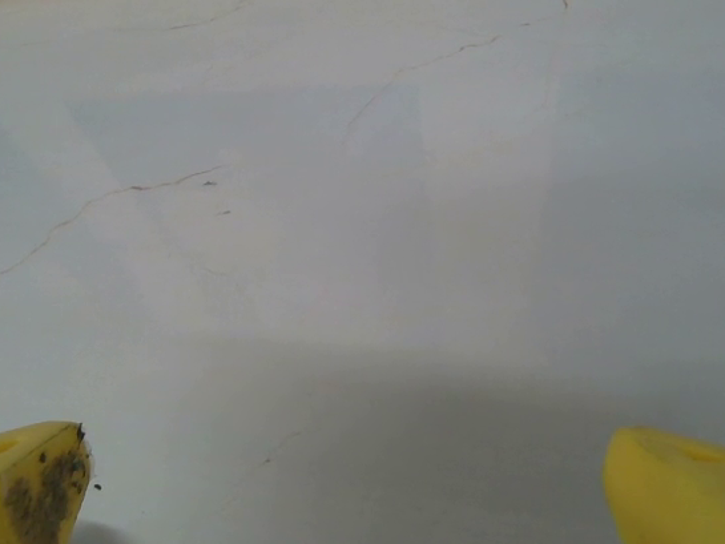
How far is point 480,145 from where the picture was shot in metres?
0.238

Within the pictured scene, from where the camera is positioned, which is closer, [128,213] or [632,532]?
[632,532]

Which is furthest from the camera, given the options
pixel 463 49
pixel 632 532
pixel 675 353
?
pixel 463 49

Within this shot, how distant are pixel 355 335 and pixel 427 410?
0.123 ft

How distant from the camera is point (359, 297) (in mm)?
199

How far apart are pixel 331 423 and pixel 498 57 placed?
0.210 m

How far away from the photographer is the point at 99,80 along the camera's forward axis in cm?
33.9

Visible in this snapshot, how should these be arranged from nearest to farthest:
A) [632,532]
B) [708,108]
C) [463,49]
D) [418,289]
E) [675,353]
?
[632,532]
[675,353]
[418,289]
[708,108]
[463,49]

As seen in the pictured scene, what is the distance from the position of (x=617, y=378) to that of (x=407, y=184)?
0.114 metres

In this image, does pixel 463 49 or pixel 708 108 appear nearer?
pixel 708 108

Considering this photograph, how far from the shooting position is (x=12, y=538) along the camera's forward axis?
0.073 metres

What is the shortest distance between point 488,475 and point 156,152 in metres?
0.230

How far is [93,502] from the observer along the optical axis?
16.7cm

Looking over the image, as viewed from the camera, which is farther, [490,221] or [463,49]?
[463,49]

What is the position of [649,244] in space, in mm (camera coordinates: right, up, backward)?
(103, 10, -192)

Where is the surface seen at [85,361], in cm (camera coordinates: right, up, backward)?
(-11.0, -3.5, -20.1)

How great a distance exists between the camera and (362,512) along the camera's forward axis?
15.3 cm

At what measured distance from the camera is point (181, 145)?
277mm

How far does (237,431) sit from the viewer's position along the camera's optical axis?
0.570 ft

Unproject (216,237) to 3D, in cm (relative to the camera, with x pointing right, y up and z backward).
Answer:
(-6.5, 1.5, -23.0)

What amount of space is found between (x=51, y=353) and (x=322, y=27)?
247 mm

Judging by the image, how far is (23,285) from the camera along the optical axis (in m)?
0.232

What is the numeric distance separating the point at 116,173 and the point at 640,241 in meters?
0.249
